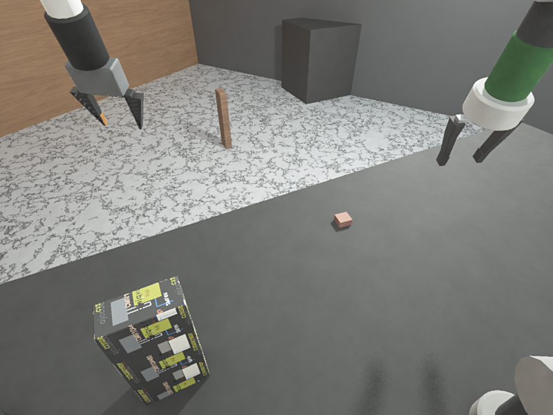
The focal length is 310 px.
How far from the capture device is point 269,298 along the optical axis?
21.53 inches

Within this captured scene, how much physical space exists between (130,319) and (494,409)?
0.450 meters

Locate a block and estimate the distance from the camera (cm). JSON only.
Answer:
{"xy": [343, 219], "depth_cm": 68.0}

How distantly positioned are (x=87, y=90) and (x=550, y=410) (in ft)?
2.387

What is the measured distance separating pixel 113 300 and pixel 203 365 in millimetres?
166

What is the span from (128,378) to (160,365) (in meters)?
0.035

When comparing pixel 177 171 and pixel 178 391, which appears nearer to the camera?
pixel 178 391

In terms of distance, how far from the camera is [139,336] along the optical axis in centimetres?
32.4

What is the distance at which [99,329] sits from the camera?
30.6 cm

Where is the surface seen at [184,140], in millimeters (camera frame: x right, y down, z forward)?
(-732, -534, 2450)

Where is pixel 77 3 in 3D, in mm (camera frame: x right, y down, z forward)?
(-268, -275, 415)

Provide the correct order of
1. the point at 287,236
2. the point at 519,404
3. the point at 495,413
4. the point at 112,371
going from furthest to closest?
the point at 287,236 > the point at 112,371 > the point at 495,413 > the point at 519,404

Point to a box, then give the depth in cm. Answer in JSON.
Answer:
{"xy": [151, 339], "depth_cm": 33.7}

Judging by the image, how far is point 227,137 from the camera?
227.8cm

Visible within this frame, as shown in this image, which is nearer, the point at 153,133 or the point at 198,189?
the point at 198,189

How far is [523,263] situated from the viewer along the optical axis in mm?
608

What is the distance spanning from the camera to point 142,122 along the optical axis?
1.937ft

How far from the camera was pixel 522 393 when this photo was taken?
32.2 cm

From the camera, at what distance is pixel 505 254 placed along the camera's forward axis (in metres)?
0.625
